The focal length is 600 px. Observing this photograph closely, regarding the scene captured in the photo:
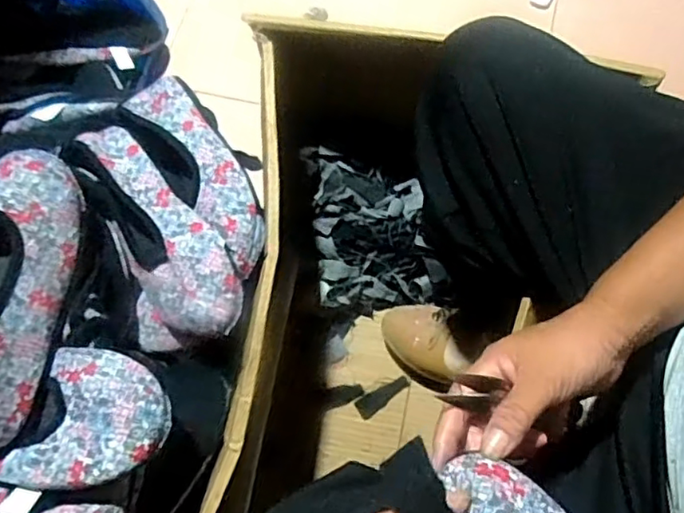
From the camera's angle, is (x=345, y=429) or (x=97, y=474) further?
(x=345, y=429)

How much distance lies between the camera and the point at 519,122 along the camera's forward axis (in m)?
0.470

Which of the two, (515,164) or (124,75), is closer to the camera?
(515,164)

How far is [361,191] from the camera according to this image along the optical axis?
2.648ft

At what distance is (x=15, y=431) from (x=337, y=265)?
398 millimetres

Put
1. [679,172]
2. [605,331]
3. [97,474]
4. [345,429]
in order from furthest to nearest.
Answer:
[345,429] → [97,474] → [679,172] → [605,331]

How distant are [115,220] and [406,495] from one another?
387mm

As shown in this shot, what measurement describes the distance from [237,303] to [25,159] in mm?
224

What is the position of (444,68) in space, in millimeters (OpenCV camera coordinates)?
(89, -160, 490)

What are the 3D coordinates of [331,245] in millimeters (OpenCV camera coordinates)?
(-8, -17, 811)

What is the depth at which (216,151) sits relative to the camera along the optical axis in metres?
0.649

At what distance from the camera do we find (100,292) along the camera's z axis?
24.18 inches

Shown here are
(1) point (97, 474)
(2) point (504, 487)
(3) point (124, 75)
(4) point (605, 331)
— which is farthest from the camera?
(3) point (124, 75)

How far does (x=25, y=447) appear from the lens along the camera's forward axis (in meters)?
0.524

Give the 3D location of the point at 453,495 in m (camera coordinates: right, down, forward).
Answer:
(0.062, 0.127, 0.323)

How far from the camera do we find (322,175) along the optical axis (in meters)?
0.797

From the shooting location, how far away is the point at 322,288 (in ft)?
2.683

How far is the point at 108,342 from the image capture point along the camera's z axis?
621 millimetres

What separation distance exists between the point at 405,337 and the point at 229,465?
0.285 m

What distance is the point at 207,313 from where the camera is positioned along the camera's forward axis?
58.2 centimetres

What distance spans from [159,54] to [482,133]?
2.212ft

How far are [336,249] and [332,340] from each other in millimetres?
123

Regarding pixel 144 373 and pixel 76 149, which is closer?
pixel 144 373
